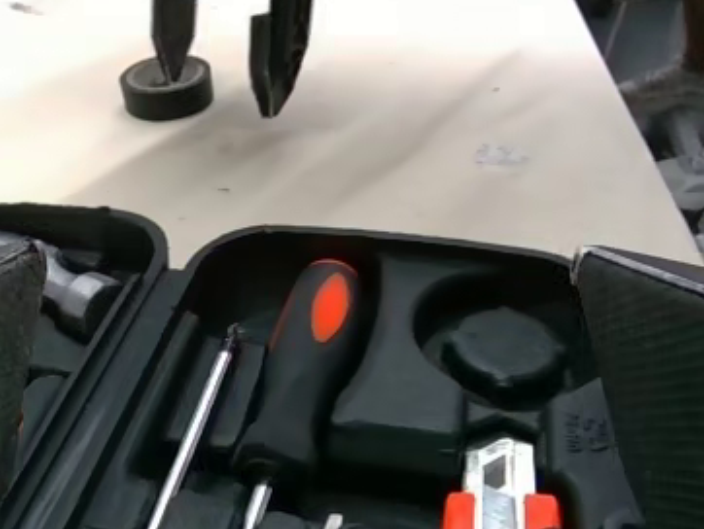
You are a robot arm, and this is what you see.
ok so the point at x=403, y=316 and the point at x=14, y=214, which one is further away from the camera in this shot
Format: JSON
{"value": "point at x=14, y=214"}
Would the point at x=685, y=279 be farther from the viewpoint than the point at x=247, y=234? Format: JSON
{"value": false}
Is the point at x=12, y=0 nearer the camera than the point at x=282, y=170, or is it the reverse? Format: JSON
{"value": "point at x=282, y=170"}
